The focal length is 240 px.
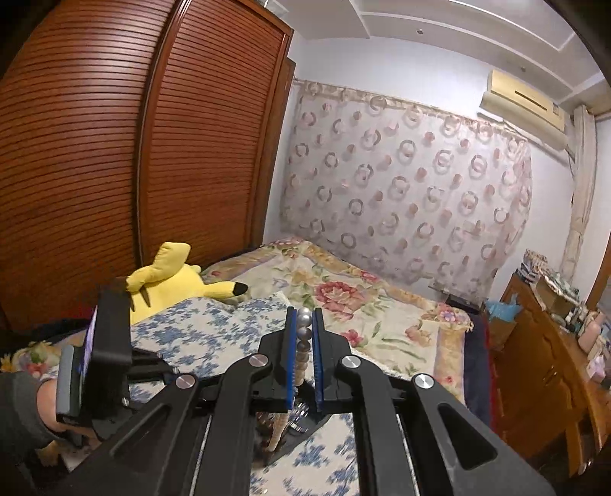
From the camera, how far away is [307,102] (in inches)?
75.15

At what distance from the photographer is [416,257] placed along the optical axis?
1.909 m

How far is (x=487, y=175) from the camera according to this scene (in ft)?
4.583

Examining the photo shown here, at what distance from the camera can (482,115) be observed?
4.131ft

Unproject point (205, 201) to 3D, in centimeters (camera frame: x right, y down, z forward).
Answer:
(-46.9, -26.7, 102.4)

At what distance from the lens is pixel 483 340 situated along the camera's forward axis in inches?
37.15

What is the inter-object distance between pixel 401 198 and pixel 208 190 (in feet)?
5.003

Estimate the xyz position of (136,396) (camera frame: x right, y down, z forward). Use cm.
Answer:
(-27.0, 22.4, 25.6)

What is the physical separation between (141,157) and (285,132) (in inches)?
67.36

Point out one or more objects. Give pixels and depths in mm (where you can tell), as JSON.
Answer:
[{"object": "slatted wooden wardrobe", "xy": [134, 153], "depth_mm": 634}, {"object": "pearl necklace", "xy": [303, 336]}]

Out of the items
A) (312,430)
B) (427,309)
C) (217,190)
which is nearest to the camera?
(312,430)

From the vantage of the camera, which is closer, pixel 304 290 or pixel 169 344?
pixel 169 344

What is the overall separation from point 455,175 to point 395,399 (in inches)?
80.39

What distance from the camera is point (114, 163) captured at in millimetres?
577

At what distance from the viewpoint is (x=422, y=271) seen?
6.274ft

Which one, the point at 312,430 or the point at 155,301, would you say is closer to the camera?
the point at 312,430

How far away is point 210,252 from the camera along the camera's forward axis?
118.7cm

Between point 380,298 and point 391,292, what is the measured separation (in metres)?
0.121
